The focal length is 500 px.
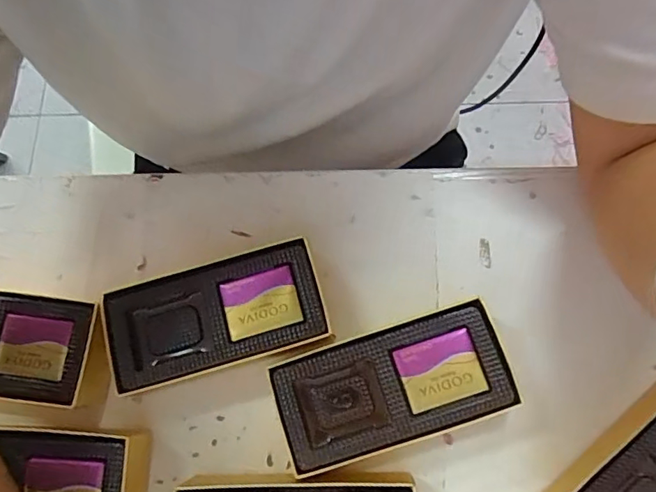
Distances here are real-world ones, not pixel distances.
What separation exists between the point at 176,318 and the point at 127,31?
0.469ft

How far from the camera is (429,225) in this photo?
0.979 ft

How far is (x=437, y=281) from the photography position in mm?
290

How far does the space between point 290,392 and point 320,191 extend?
12.2 centimetres

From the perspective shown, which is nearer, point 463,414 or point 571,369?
point 463,414

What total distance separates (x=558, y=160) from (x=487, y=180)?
0.891 m

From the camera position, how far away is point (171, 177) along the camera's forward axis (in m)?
0.322

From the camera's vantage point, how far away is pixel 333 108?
303 millimetres

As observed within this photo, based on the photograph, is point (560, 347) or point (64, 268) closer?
point (560, 347)

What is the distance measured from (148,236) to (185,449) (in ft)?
0.416

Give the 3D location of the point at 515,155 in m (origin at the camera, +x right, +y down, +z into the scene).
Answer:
(0.406, -0.195, 1.091)

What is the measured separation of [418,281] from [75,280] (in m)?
0.206

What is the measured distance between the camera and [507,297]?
0.282 meters

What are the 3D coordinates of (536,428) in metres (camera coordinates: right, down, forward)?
(0.107, 0.094, 0.260)

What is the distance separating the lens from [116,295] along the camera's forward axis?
0.889ft

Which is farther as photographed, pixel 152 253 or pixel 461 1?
pixel 152 253

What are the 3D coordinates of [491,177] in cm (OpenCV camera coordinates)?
(9.8, -4.1, 30.3)

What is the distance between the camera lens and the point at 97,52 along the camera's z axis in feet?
0.756

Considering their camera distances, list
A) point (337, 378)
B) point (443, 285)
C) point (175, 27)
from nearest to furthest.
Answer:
1. point (175, 27)
2. point (337, 378)
3. point (443, 285)

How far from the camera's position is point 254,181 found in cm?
31.6

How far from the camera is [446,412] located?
24.3cm

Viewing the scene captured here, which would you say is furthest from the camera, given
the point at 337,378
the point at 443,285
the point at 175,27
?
the point at 443,285

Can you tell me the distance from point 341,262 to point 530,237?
0.110m
